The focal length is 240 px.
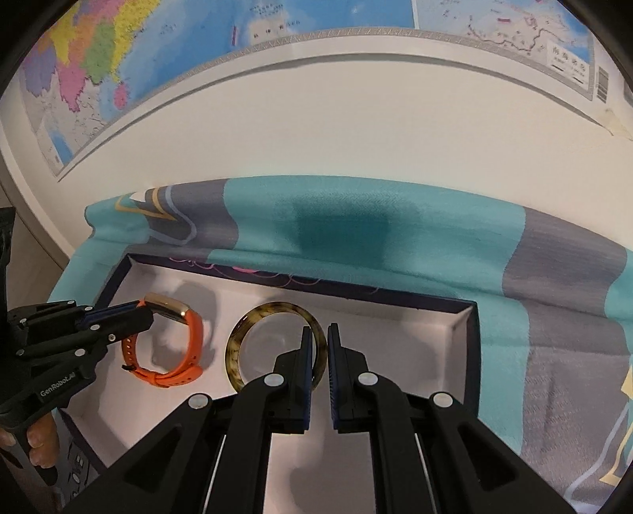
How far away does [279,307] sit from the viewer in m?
0.143

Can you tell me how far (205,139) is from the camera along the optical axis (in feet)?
0.582

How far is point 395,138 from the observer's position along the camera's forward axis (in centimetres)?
13.9

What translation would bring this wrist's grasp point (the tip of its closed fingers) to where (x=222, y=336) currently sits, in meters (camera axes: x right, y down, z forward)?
(-0.066, 0.006, 0.025)

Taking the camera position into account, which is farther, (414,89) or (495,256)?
(495,256)

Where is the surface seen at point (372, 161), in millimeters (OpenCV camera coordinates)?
(40, -81, 159)

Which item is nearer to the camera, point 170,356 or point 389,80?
point 389,80

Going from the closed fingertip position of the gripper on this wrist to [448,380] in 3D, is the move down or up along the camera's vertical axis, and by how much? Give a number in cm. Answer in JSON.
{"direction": "down", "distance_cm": 2.5}

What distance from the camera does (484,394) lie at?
0.344 feet

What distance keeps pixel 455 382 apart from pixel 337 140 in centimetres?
17.3

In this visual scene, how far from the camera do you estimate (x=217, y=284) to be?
170 millimetres

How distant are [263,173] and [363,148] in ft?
0.294

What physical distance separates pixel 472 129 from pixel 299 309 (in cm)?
16.1

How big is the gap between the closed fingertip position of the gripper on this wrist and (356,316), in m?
0.030

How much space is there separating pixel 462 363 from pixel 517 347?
4.9cm

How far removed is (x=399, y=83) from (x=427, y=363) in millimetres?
170

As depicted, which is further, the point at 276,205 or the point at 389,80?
the point at 276,205

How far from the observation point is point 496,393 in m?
0.102

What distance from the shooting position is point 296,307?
140 mm

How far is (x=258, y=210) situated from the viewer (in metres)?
0.200

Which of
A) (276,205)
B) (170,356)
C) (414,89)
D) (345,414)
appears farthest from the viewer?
(276,205)

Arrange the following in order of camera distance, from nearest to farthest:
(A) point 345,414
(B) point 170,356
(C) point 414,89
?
1. (A) point 345,414
2. (C) point 414,89
3. (B) point 170,356

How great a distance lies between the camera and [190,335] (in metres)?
0.131

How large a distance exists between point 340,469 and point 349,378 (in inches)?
2.73

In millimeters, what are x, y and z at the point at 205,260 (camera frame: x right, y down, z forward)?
(-80, -9, 161)

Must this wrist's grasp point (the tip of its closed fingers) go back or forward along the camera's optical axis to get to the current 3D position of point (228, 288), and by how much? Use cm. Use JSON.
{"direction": "forward", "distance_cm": 3.9}

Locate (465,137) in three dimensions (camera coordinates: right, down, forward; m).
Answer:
(0.097, -0.089, 0.119)
